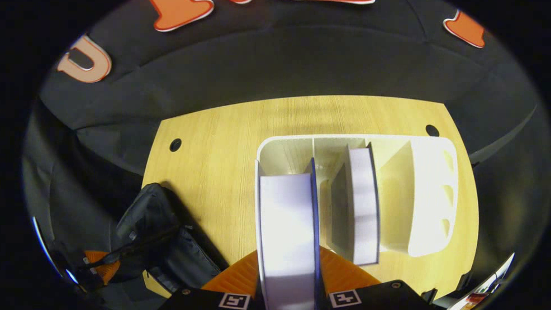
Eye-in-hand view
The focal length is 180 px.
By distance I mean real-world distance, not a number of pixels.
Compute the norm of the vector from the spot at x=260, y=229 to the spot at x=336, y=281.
around 6.5 cm
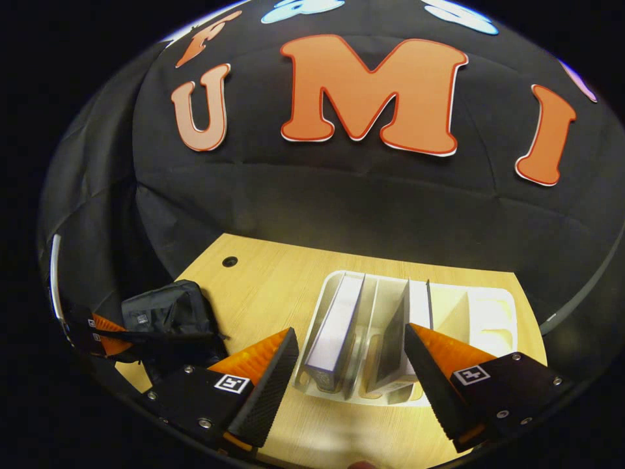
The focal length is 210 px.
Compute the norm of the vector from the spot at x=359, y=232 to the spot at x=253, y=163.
around 36.9 cm
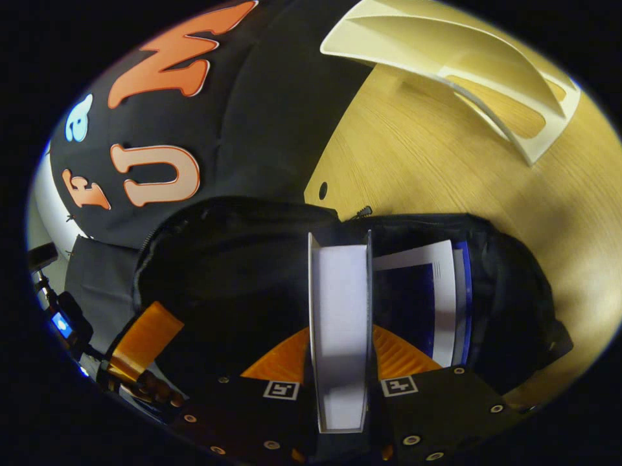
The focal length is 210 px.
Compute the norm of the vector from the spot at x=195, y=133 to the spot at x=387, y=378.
around 62.6 cm
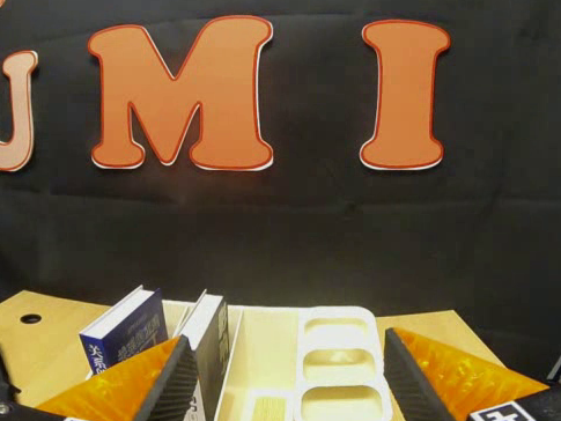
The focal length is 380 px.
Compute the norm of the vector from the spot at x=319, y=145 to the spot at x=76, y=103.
around 51.4 cm
